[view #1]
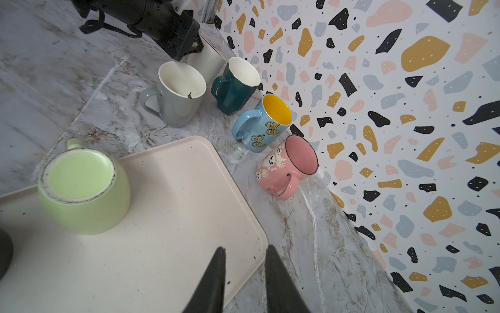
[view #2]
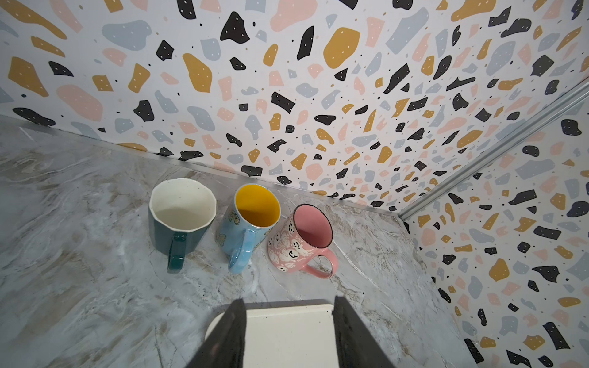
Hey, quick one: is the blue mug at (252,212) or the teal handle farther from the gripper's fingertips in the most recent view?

blue mug

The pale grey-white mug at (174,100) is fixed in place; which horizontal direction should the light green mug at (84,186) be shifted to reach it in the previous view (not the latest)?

right

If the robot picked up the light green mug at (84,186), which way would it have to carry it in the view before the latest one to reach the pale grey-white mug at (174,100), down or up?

up

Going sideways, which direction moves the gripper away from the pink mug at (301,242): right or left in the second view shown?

left

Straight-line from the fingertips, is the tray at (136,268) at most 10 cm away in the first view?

No.

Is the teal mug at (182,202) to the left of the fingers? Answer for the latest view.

Yes.

